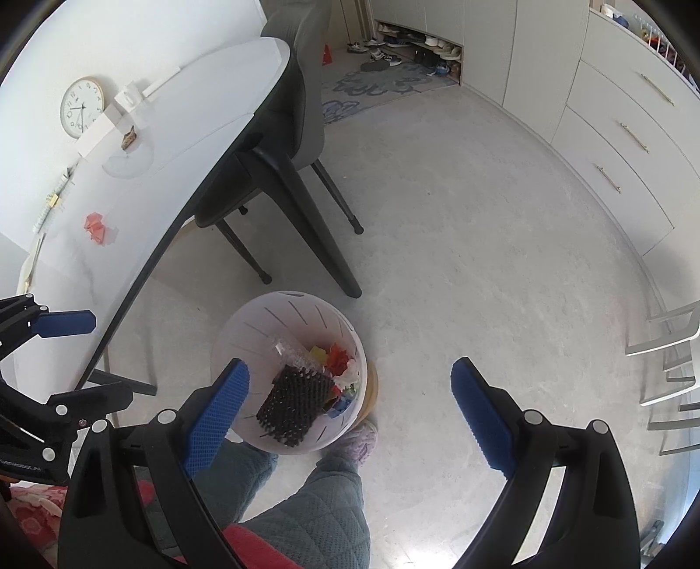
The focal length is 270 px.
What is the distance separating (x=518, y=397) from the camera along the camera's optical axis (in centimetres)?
70.7

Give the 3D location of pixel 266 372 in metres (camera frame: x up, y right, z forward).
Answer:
(-0.167, -0.165, 0.503)

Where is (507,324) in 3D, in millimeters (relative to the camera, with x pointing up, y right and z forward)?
(-123, 538, 802)

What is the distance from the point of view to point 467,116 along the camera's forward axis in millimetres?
1218

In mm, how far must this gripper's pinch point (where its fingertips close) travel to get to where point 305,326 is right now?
394

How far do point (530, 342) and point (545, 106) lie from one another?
1.207 m

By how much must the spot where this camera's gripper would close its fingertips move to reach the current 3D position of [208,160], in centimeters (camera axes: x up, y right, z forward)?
(17.3, -15.2, 10.8)

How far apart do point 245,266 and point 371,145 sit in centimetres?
83.1

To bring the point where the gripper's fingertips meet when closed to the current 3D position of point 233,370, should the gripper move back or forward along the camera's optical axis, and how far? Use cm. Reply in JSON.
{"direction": "back", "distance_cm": 3.3}

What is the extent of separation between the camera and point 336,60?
1763 mm

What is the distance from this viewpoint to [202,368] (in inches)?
36.84

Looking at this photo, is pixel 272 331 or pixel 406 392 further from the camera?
pixel 406 392

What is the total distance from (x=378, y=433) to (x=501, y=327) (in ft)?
1.748

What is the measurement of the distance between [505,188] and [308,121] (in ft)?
2.945

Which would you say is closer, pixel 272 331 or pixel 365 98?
pixel 272 331

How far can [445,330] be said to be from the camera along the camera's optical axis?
0.838 m

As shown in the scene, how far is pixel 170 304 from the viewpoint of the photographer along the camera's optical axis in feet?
3.537

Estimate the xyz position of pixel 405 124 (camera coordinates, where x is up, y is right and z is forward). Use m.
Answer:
(0.881, 0.304, 1.244)

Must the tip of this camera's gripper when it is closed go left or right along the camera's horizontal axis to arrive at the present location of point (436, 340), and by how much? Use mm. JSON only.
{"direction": "right", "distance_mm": 280}

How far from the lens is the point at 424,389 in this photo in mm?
783

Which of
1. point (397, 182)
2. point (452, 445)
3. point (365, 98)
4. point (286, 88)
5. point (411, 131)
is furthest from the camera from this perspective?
point (365, 98)

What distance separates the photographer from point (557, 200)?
930 mm

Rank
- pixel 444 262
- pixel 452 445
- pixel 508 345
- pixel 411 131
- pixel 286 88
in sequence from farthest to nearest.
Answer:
1. pixel 411 131
2. pixel 444 262
3. pixel 508 345
4. pixel 452 445
5. pixel 286 88

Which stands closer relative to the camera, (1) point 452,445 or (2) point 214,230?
(1) point 452,445

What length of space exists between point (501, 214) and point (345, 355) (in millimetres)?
871

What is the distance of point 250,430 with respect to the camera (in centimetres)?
36.3

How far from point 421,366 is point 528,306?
44.3cm
